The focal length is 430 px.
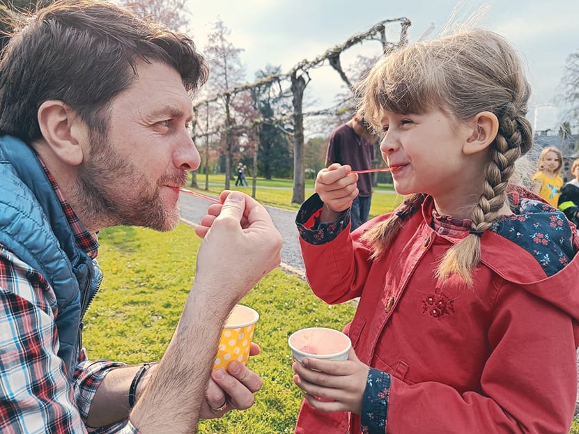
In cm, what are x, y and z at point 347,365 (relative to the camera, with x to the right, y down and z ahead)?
(19, 50, 146)

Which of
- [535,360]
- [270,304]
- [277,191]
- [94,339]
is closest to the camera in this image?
[535,360]

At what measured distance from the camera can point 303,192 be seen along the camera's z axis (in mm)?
17867

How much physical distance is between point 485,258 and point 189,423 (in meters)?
1.07

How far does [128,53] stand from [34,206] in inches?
30.6

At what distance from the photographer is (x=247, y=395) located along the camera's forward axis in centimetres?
161

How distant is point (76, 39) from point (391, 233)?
156cm

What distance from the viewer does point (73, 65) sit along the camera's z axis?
1591 mm

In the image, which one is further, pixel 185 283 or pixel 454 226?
pixel 185 283

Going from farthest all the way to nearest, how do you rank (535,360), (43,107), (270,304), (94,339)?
1. (270,304)
2. (94,339)
3. (43,107)
4. (535,360)

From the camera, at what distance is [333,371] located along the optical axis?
144cm

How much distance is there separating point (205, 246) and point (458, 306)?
88cm

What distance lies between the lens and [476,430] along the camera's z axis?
4.38 feet

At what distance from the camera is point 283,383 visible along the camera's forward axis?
3632 millimetres

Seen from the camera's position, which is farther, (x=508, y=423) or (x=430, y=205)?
(x=430, y=205)

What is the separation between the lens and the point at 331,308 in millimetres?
5283

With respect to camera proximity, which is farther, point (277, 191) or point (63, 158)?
point (277, 191)

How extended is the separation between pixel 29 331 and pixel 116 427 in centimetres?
70

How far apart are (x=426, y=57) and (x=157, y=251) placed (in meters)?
7.56

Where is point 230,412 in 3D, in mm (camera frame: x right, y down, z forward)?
(-446, 1464, 3217)

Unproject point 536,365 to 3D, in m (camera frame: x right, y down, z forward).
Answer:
(0.72, 0.43, 1.29)

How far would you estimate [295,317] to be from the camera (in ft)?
16.3

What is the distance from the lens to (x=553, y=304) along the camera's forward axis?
132 cm
